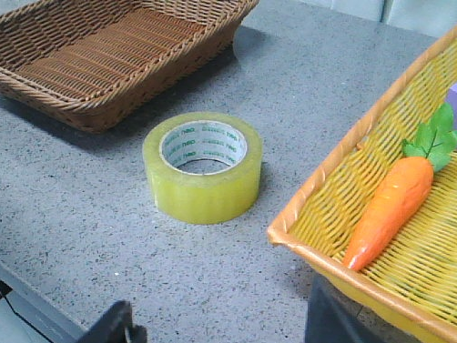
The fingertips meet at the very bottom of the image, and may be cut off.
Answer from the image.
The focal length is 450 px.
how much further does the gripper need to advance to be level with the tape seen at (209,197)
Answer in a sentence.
The axial distance from the jaws to the tape seen at (209,197) is 0.27 meters.
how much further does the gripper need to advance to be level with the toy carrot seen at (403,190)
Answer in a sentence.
The axial distance from the jaws to the toy carrot seen at (403,190) is 0.26 meters.
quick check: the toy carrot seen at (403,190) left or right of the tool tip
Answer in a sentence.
To center on the toy carrot seen at (403,190), the arm must translate right.
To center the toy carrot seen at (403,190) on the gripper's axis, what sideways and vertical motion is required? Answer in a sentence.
To center the toy carrot seen at (403,190) on the tool axis, the gripper moves 0.15 meters right and 0.05 meters down.
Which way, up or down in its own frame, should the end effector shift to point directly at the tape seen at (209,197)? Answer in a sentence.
To aim directly at the tape seen at (209,197), the end effector must shift, in its own frame, down.
